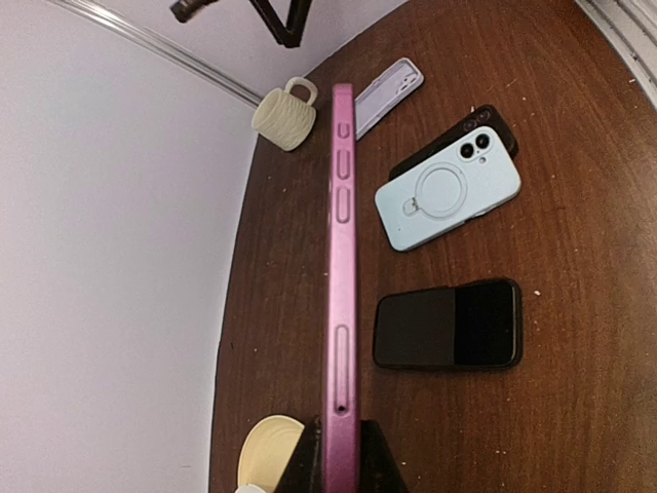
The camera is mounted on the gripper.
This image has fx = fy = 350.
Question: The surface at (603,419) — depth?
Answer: 17.8 cm

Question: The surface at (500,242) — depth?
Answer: 28.7 cm

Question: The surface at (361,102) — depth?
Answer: 51.1 cm

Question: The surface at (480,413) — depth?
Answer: 24.9 cm

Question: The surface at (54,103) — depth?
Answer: 48.7 cm

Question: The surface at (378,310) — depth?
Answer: 35.5 cm

